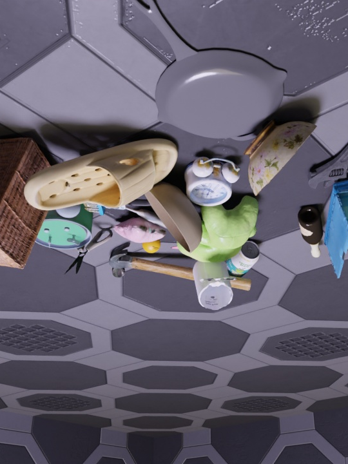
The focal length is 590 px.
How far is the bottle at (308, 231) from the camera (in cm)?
126.0
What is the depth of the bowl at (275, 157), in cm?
94.4
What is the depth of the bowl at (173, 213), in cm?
109.1
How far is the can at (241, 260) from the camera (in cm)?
134.6
